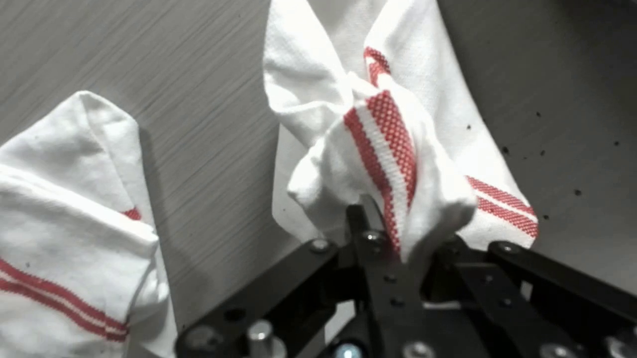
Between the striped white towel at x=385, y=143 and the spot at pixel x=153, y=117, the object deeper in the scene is the spot at pixel x=153, y=117.
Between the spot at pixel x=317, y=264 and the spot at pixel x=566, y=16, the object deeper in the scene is the spot at pixel x=566, y=16.
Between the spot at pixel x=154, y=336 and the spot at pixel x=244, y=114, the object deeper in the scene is the spot at pixel x=154, y=336.
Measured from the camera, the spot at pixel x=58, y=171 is 0.236 m away.
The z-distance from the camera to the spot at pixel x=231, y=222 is 0.271 m.
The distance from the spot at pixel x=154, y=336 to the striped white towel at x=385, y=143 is 0.260 m.
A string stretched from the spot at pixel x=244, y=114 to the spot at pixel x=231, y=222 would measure 0.082 m.
